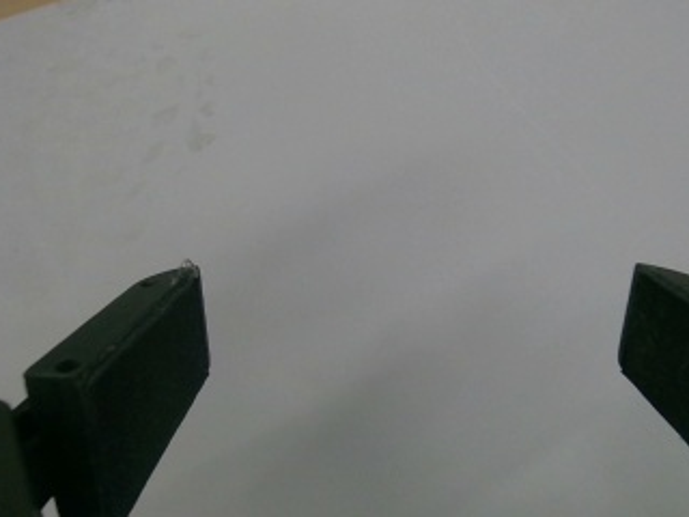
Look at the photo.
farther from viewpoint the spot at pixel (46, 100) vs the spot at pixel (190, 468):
the spot at pixel (46, 100)
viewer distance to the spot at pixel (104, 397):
6.3 cm
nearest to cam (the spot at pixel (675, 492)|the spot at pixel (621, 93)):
the spot at pixel (675, 492)
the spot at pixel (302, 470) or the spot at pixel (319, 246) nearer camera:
the spot at pixel (302, 470)
